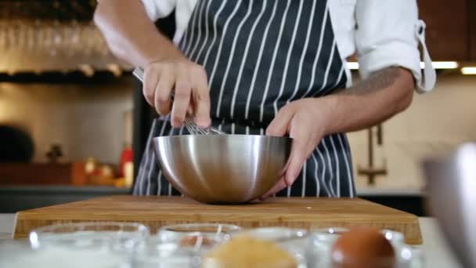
The estimated length of the small glass bowl @ (x=88, y=234) is 0.13 meters.
The stainless steel bowl @ (x=222, y=165) is at a depth of 1.19 meters.
